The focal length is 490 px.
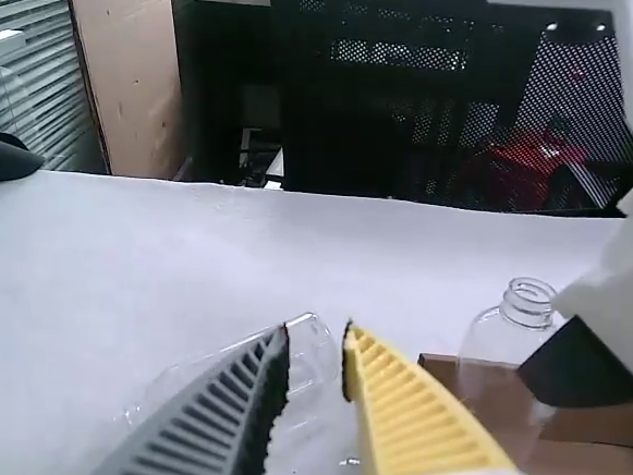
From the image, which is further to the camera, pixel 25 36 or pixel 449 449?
pixel 25 36

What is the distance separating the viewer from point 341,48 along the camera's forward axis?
19.17 inches

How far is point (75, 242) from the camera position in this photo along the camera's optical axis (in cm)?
37.5

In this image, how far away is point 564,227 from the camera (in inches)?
17.51

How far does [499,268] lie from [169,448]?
345mm

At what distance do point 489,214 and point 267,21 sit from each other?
1150 millimetres

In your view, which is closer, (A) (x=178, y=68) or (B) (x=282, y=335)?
(B) (x=282, y=335)

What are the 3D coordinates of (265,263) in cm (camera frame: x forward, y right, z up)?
(37.0, -3.9, -1.9)

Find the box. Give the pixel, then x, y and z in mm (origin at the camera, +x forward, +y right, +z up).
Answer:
(488, 397), at (193, 68, -63)

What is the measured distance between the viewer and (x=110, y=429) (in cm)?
25.1

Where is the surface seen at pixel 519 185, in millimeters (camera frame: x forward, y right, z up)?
(590, 245, 62)

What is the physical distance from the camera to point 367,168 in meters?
0.59

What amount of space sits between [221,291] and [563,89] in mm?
404

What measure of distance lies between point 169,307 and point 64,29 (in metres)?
0.69

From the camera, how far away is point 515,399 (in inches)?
7.32

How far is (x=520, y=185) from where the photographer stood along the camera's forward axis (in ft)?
1.93

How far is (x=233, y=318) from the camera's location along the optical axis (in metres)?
0.32
